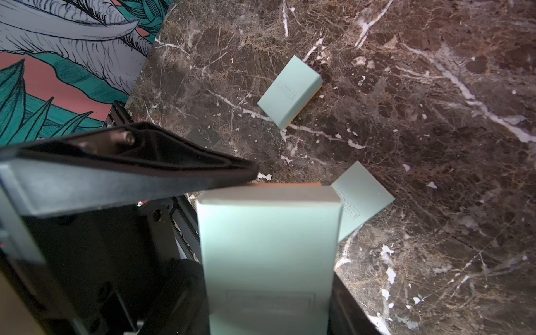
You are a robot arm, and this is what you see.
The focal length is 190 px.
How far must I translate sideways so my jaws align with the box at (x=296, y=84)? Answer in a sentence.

The arm's lateral step to align the jaws with the box at (x=296, y=84) is 4 centimetres right.

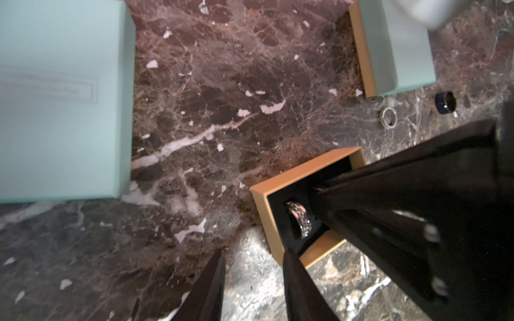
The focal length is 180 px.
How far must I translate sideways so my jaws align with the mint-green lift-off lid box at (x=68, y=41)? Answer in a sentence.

The arm's lateral step to align the jaws with the mint-green lift-off lid box at (x=68, y=41) is 7 centimetres left.

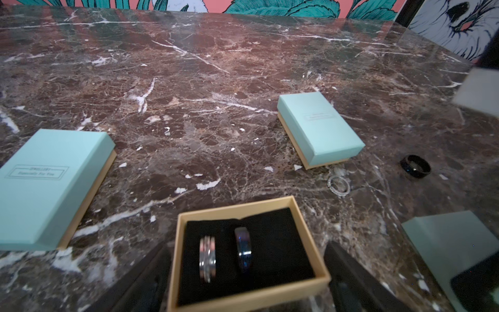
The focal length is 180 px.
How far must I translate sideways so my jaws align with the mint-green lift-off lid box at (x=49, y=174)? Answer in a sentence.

The arm's lateral step to align the jaws with the mint-green lift-off lid box at (x=49, y=174) is 13 centimetres left.

